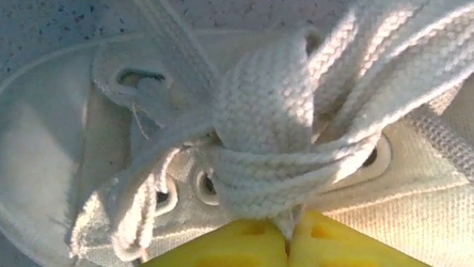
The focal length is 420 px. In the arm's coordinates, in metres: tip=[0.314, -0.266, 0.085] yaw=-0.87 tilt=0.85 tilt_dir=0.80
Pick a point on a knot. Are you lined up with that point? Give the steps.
Knot: pixel (262, 136)
Spot straight below the gripper: (310, 239)
Error right in the picture ~ -0.001 m
Error up in the picture ~ 0.016 m
Picture right, in the arm's axes = (cos(yaw), sin(yaw)) = (cos(-0.87), sin(-0.87)) = (0.645, -0.764)
Picture up, in the arm's axes = (-sin(yaw), cos(yaw)) = (0.764, 0.645)
Move = error right * picture right + error up * picture up = -0.001 * (0.645, -0.764) + 0.016 * (0.764, 0.645) = (0.012, 0.011) m
Target = tip + move = (0.314, -0.266) + (0.012, 0.011) = (0.326, -0.255) m
Length of the move = sqrt(0.012**2 + 0.011**2) = 0.016 m
Lined up (within 0.02 m)? 0.016 < 0.02, so yes
